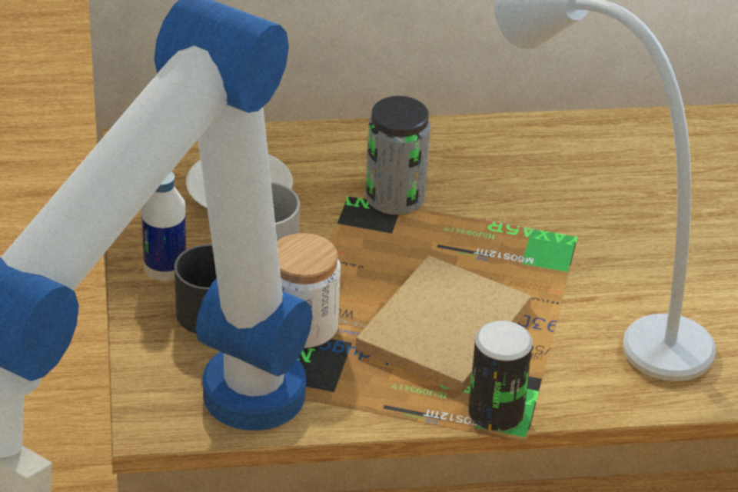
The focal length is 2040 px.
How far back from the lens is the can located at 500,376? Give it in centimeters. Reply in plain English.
It's 232 cm away.

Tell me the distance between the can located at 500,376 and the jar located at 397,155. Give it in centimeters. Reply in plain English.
41 cm

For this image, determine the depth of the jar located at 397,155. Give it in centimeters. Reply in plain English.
Estimated at 262 cm.

